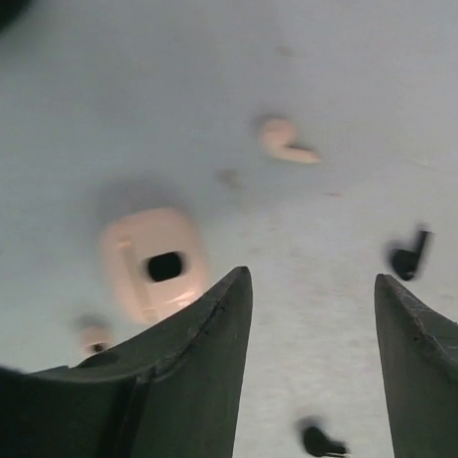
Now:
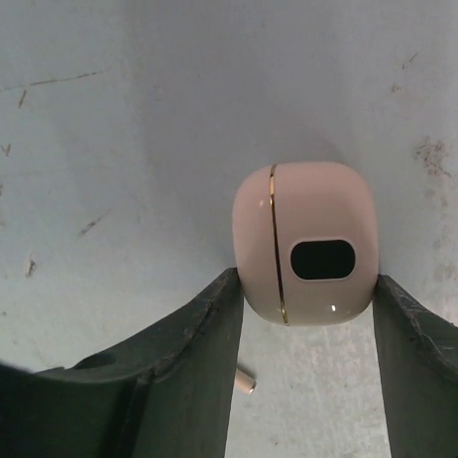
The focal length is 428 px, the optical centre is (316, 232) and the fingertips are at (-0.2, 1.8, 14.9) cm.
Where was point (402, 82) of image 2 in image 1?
[199, 136]
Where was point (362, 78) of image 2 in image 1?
[173, 137]
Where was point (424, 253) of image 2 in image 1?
[237, 241]
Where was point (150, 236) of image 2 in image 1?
[35, 268]
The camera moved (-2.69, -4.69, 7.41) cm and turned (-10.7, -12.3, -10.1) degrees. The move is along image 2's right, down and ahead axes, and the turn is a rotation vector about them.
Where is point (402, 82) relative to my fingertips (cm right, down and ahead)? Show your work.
Same point in image 1: (199, 136)
Lens distortion: small
Without the rotation = (199, 136) rotated by (10.7, 12.3, 10.1) degrees = (315, 40)
Disparity in x = 315 - 402 = -87 px
Pixels from centre = 315 - 316 = -1 px
Depth = (focal length * move right - pixels from centre * move ahead) / disparity = (428 * (-2.69) - (-1) * 7.41) / (-87) = (-1151.32 - (-7.41)) / (-87) = -1143.91 / (-87) = 13.1 cm
Right of the camera = (x - centre x) * depth / focal length = (402 - 316) * 13.1 / 428 = 2.6 cm
Down from the camera = (y - centre y) * depth / focal length = (82 - 232) * 13.1 / 428 = -4.6 cm
Offset = (right, down, depth) - fingertips = (2.6, -4.6, 13.1) - (-0.2, 1.8, 14.9) = (2.8, -6.4, -1.8) cm
Between the fingers? no
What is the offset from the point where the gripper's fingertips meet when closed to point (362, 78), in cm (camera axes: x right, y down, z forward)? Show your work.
Same point in image 1: (173, 137)
Lens distortion: small
Without the rotation = (173, 137) rotated by (10.7, 12.3, 10.1) degrees = (290, 38)
Disparity in x = 290 - 362 = -72 px
Pixels from centre = 290 - 316 = -26 px
Depth = (focal length * move right - pixels from centre * move ahead) / disparity = (428 * (-2.69) - (-26) * 7.41) / (-72) = (-1151.32 - (-192.66)) / (-72) = -958.66 / (-72) = 13.3 cm
Right of the camera = (x - centre x) * depth / focal length = (362 - 316) * 13.3 / 428 = 1.4 cm
Down from the camera = (y - centre y) * depth / focal length = (78 - 232) * 13.3 / 428 = -4.8 cm
Offset = (right, down, depth) - fingertips = (1.4, -4.8, 13.3) - (-0.2, 1.8, 14.9) = (1.6, -6.6, -1.6) cm
Between the fingers? no
